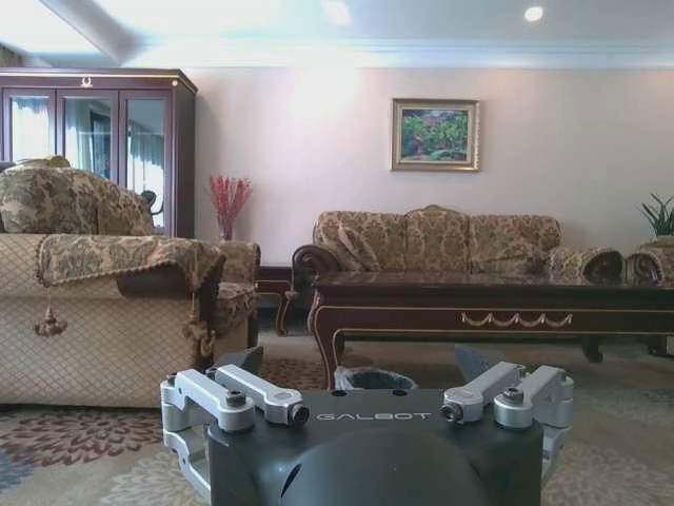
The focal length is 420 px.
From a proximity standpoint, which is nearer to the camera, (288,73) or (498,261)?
(498,261)

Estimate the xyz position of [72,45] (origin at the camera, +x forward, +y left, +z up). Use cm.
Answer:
(344.7, 223.1, 178.2)

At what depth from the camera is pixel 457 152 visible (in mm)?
3730

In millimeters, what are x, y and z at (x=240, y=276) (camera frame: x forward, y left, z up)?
(2275, 536, -100)

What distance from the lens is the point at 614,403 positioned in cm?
174.8

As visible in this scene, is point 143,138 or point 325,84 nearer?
point 143,138

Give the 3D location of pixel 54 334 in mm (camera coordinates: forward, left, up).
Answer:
(1351, 933, -250)

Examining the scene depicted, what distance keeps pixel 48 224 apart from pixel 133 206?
68.8 cm

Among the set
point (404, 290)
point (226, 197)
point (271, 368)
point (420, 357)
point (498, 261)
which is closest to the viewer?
point (404, 290)

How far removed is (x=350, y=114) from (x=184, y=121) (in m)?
1.441

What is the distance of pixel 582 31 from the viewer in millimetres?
3507

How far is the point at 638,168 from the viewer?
146.20 inches

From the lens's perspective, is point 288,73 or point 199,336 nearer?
point 199,336

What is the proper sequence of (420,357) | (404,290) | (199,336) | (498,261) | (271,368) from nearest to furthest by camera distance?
(199,336) → (404,290) → (271,368) → (420,357) → (498,261)

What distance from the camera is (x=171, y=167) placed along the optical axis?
3.371m

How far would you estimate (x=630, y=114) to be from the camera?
12.174ft

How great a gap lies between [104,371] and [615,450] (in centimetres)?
176.1

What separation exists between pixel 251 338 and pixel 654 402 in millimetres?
1934

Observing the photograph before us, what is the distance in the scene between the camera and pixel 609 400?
1776mm

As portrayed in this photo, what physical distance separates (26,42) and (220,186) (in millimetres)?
1983

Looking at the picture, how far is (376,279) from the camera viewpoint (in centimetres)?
182.3

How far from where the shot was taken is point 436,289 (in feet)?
5.483

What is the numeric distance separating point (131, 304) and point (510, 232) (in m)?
2.862
